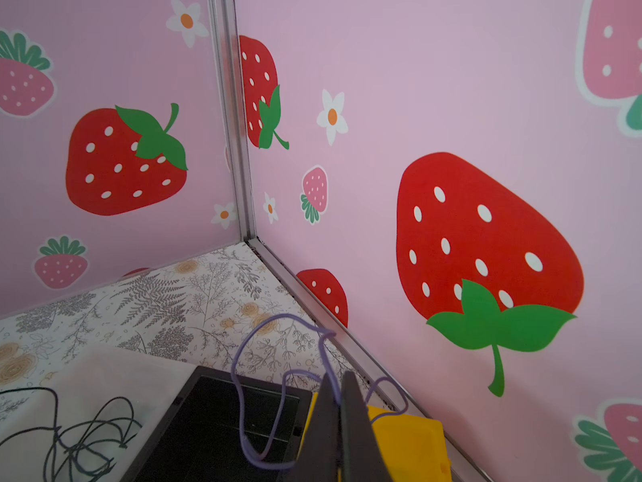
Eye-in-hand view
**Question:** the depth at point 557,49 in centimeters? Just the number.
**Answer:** 15.9

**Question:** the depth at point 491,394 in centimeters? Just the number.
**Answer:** 26.0

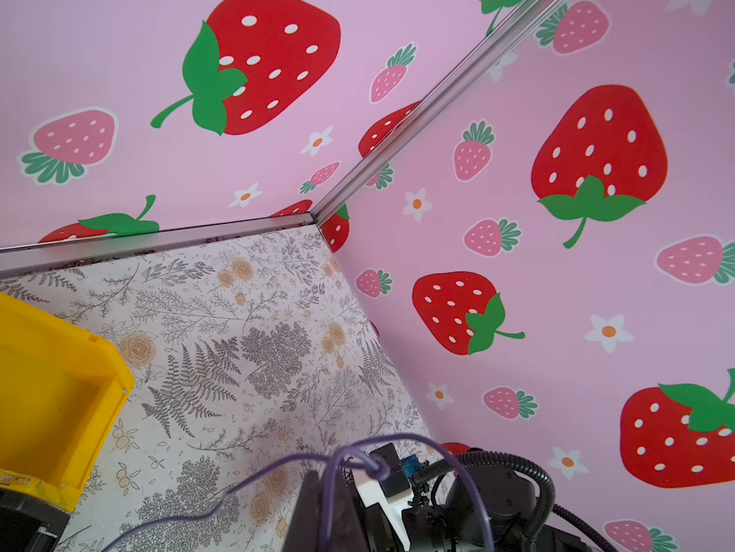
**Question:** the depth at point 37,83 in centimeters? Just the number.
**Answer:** 23.8

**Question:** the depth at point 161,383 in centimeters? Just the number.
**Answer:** 38.9

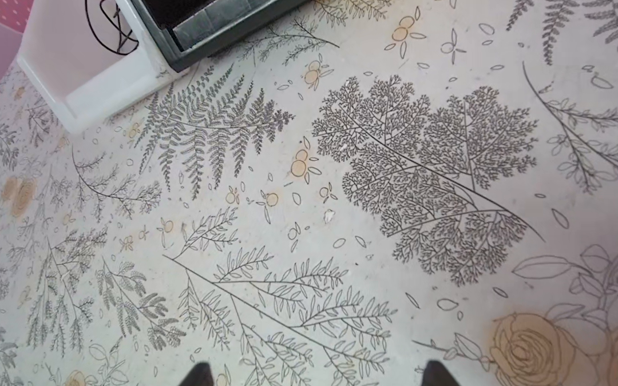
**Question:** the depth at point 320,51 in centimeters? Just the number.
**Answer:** 25.2

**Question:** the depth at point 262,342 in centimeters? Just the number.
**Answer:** 21.1

